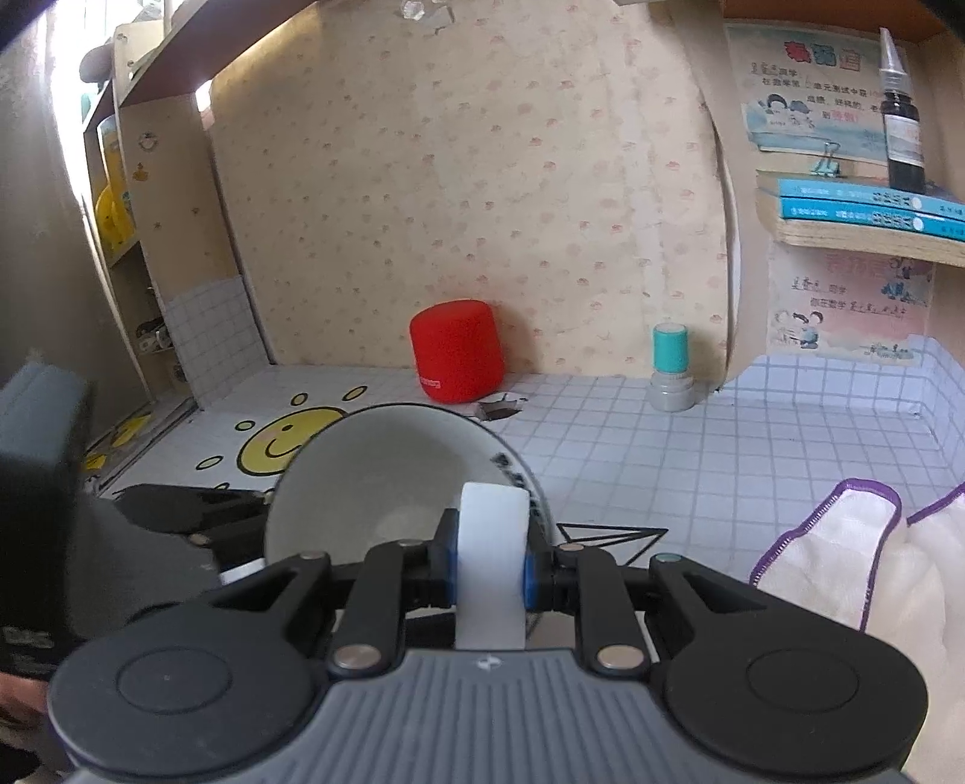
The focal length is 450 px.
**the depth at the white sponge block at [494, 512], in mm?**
109 millimetres.

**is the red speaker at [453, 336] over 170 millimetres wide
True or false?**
False.

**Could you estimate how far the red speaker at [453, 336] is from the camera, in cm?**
37.7 centimetres.

